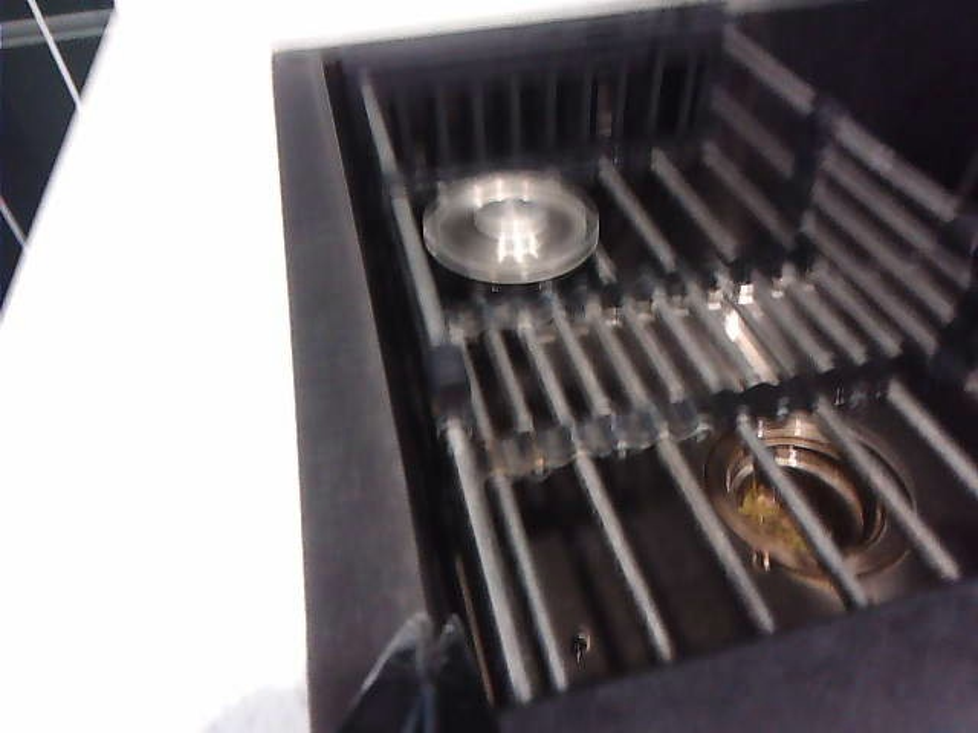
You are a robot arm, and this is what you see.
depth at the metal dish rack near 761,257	33.4 cm.
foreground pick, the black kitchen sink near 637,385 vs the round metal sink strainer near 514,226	The black kitchen sink.
